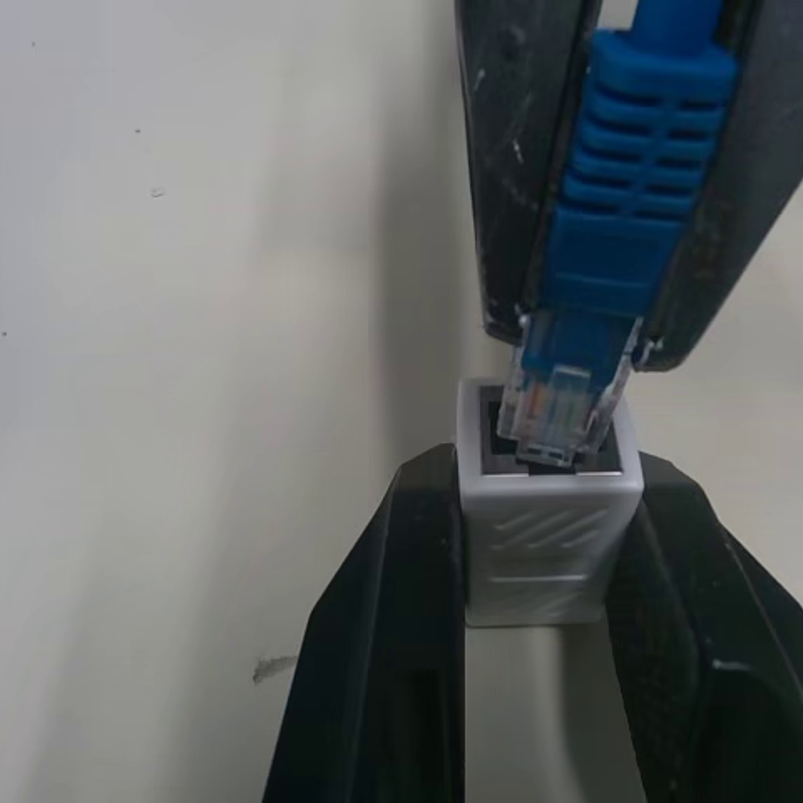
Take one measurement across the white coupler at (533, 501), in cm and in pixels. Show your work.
Real size ≈ 2.0 cm
Opposite edges: (460, 505), (641, 496)
Apparent size = √((641 - 460)² + (505 - 496)²) = 181 px
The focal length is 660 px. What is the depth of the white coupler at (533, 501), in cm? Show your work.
Distance = focal length · real size / apparent size = 660 · 2.0 / 181 = 7.3 cm
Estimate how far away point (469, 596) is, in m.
0.085
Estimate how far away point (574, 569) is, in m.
0.082
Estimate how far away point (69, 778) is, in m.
0.080
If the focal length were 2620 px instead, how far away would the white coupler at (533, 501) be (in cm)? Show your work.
Distance = focal length · real size / apparent size = 2620 · 2.0 / 181 = 29.0 cm
